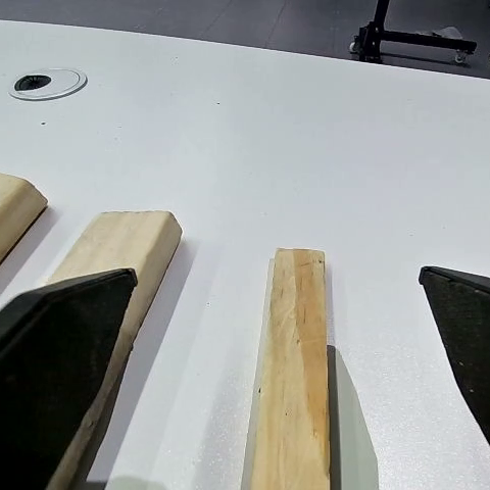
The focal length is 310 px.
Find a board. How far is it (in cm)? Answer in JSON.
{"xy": [291, 449], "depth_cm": 9.1}
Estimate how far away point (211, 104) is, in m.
0.249
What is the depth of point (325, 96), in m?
0.265
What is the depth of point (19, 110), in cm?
23.1
